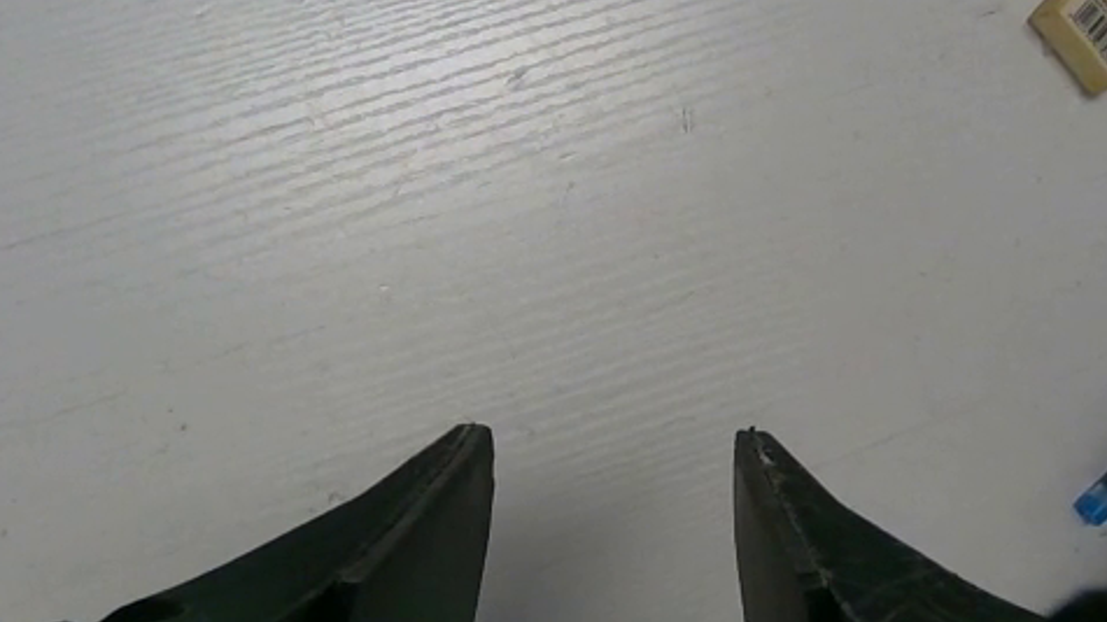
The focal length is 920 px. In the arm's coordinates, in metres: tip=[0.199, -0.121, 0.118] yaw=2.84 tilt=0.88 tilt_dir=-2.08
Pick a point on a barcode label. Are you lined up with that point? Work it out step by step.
Barcode label: at (1096, 17)
Going straight down, the gripper lands at: (528, 394)
Gap right in the image: about 0.168 m
Gap up in the image: about 0.112 m
Image right, in the arm's axes = (cos(yaw), sin(yaw)) = (cos(2.84), sin(2.84)) = (-0.955, 0.297)
Image up, in the arm's axes = (-sin(yaw), cos(yaw)) = (-0.297, -0.955)
Move = gap right * image right + gap up * image up = 0.168 * (-0.955, 0.297) + 0.112 * (-0.297, -0.955) = (-0.194, -0.057) m
New position = tip + move = (0.199, -0.121) + (-0.194, -0.057) = (0.005, -0.178) m
Length of the move = sqrt((-0.194)^2 + (-0.057)^2) = 0.202 m
Lined up (within 0.02 m)? 0.202 >= 0.02, so no
